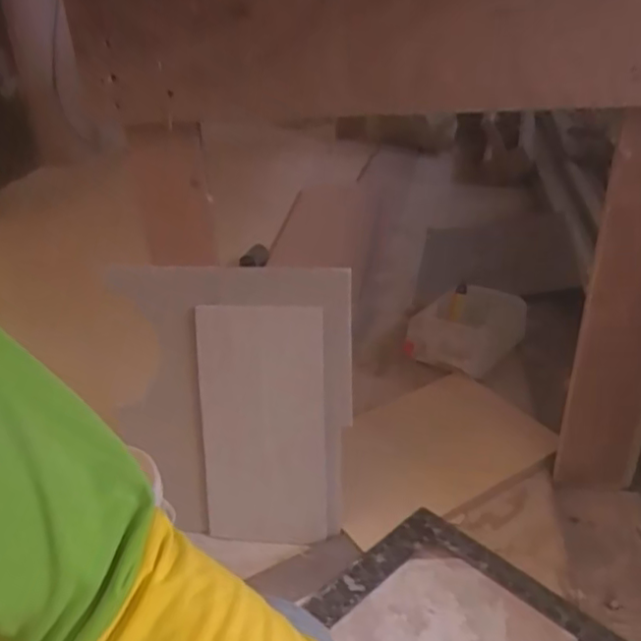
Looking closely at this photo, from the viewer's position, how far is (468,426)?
3.668 ft

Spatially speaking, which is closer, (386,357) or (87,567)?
(87,567)

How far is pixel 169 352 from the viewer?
38.64 inches

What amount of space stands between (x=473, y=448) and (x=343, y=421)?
0.244 meters

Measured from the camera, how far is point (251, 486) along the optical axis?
3.317 feet

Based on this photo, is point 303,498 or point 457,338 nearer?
point 303,498

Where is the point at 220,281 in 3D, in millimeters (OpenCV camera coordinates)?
(-143, -56, 933)

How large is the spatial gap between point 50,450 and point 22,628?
0.079 meters

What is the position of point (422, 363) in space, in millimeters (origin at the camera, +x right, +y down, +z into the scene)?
(223, 94, 1428)

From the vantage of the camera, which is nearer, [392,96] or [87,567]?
[87,567]

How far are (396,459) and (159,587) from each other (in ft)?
2.566

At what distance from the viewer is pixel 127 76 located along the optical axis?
816mm

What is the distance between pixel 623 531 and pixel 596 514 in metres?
0.044

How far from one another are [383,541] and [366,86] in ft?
2.098

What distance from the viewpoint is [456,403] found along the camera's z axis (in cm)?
119.1

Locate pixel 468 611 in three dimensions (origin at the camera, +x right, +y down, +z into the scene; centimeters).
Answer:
(19.3, 37.9, 84.9)

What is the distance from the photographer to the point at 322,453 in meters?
0.977

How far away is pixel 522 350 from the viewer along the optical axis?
137.0cm

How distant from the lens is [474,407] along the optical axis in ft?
3.850

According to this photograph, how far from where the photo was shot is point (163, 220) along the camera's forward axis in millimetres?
909

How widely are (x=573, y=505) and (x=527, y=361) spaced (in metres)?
0.395

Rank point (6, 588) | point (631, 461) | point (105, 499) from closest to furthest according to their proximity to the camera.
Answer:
point (6, 588) → point (105, 499) → point (631, 461)

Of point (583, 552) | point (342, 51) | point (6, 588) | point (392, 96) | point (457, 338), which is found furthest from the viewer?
point (457, 338)
